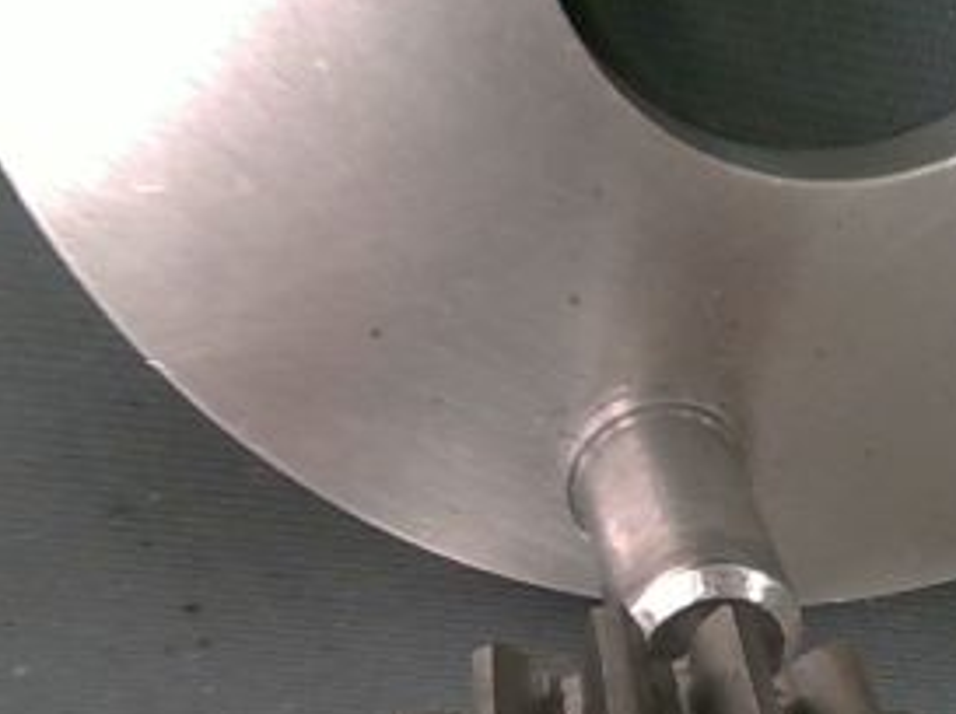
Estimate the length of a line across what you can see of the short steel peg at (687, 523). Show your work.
Physical size ≈ 1.3 cm
Edges: (597, 554), (753, 501)
Size in pixels = √((753 − 597)² + (554 − 501)²) = 165 px
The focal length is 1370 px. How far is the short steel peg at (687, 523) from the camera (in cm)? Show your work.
Distance = focal length × physical size / size in pixels = 1370 × 1.3 / 165 = 10.8 cm
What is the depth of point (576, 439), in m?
0.121
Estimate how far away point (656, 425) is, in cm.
11.8
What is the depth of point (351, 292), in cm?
11.1
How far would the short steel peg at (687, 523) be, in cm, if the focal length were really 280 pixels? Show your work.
Distance = focal length × physical size / size in pixels = 280 × 1.3 / 165 = 2.2 cm
